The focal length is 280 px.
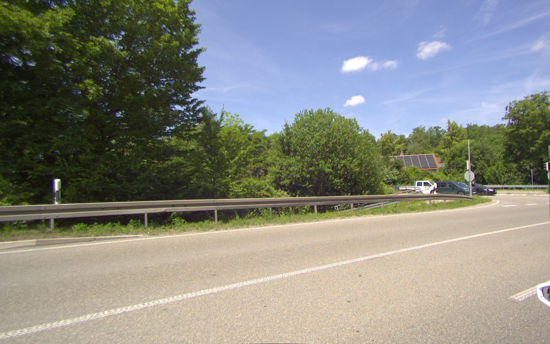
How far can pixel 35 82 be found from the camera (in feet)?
30.5

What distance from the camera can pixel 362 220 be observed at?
9588mm

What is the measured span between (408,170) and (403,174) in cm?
126

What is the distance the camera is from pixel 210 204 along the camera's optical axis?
8.38 m

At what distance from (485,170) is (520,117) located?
30.7 ft

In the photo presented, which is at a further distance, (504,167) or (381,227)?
(504,167)

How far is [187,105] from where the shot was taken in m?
11.6

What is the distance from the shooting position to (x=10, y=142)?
9441 millimetres

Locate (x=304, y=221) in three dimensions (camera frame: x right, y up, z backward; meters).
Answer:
(0.88, -1.49, -9.20)

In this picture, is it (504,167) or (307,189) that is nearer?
(307,189)

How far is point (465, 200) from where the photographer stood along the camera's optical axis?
1696 cm

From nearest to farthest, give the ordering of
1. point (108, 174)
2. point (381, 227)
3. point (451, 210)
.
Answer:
point (381, 227), point (108, 174), point (451, 210)

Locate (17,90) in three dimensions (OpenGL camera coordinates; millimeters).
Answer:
(-7337, 2284, -7982)

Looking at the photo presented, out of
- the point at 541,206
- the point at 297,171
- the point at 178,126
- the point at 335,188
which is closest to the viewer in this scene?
the point at 178,126

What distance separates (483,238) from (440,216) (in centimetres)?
414

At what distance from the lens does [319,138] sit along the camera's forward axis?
20.5 metres

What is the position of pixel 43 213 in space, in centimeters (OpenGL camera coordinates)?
(-518, -85, -626)

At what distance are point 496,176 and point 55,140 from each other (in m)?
58.1

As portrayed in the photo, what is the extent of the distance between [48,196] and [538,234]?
45.1 feet

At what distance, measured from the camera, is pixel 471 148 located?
57.3m

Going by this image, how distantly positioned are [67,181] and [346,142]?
17473 mm

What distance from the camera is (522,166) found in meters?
45.6

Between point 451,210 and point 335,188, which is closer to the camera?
point 451,210
